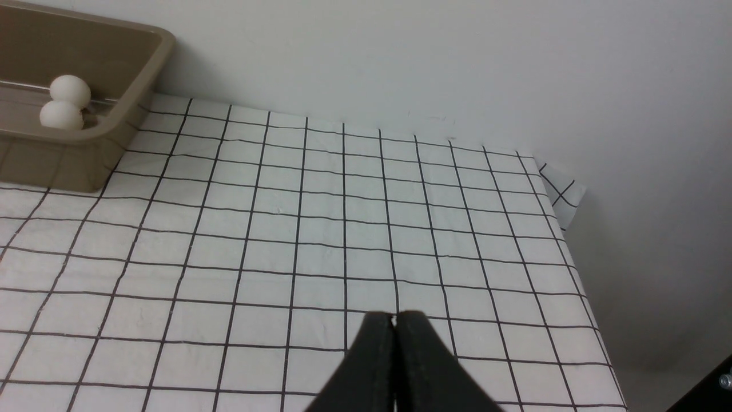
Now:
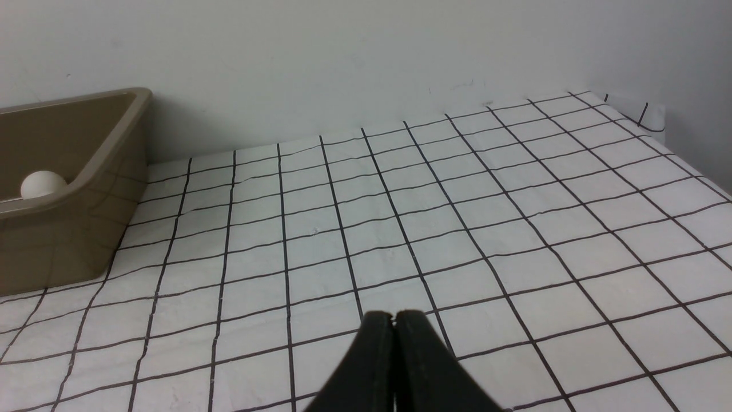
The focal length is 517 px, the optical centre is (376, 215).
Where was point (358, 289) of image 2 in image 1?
[296, 274]
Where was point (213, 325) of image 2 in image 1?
[180, 267]
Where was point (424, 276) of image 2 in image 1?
[347, 279]
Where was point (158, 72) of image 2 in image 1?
[186, 22]
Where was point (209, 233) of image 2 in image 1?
[192, 183]
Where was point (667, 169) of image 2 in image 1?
[552, 252]
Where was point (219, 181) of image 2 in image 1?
[211, 132]
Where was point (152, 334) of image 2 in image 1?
[131, 259]
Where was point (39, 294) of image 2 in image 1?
[43, 191]
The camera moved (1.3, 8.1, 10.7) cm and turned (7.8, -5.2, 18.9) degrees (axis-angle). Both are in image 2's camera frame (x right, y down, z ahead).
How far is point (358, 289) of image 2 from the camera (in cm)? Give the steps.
In image 1: (296, 274)
Lens distortion: small
Corrected for the turn = (296, 274) rotated by (-7.8, 5.2, -18.9) degrees = (377, 361)
Disparity in y = 361 - 289 = 72 px
Pixels from centre = 361 - 215 = 146 px
Depth = (focal length · move down - pixels from centre · move ahead) / disparity = (517 · 8.1 - 146 · 10.7) / 72 = (4187.7 - 1562.2) / 72 = 2625.5 / 72 = 36.5 cm
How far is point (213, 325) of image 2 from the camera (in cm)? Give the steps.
In image 1: (180, 267)
Lens distortion: small
Corrected for the turn = (180, 267) rotated by (-7.8, 5.2, -18.9) degrees = (265, 390)
Disparity in y = 390 - 325 = 65 px
Pixels from centre = 390 - 215 = 175 px
Depth = (focal length · move down - pixels from centre · move ahead) / disparity = (517 · 8.1 - 175 · 10.7) / 65 = (4187.7 - 1872.5) / 65 = 2315.2 / 65 = 35.6 cm
